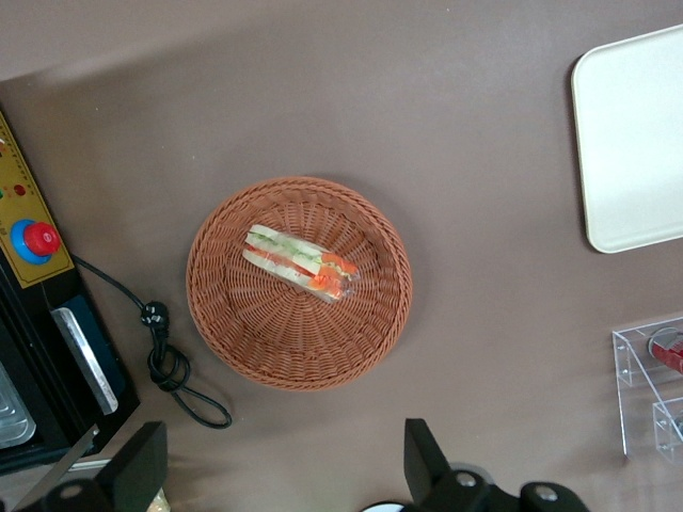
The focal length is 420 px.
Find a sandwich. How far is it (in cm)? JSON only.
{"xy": [299, 260], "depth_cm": 52.4}
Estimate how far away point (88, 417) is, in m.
0.50
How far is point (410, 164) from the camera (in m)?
0.55
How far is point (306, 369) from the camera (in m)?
0.57
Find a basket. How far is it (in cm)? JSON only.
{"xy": [231, 319], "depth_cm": 57.2}
